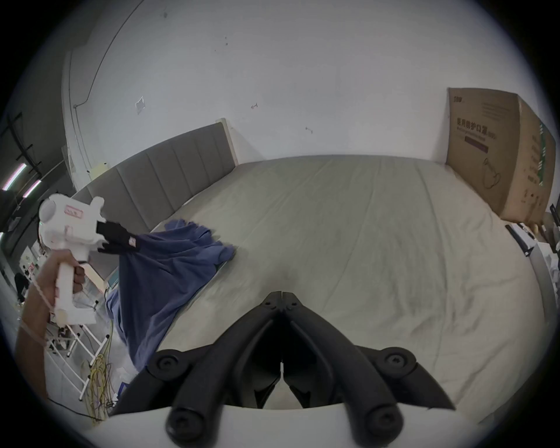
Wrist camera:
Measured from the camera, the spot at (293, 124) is 91.5 cm away.
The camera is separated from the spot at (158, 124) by 118.7 cm.
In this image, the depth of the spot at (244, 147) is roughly 112.4 cm.
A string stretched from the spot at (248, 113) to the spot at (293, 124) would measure 33.0 cm.
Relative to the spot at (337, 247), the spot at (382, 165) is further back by 33.3 cm.
